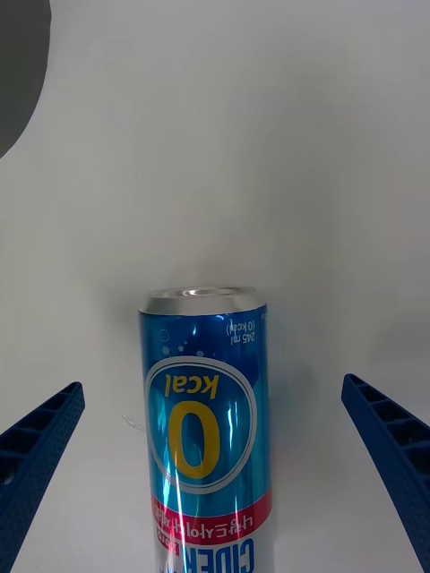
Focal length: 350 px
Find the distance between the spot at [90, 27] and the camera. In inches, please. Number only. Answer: 7.2
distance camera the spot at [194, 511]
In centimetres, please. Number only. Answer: 12.9
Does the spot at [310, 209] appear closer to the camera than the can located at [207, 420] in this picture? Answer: nope
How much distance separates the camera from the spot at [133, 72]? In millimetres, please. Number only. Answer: 175
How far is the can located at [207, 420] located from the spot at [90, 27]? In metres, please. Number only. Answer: 0.202
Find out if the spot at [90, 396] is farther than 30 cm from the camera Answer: nope
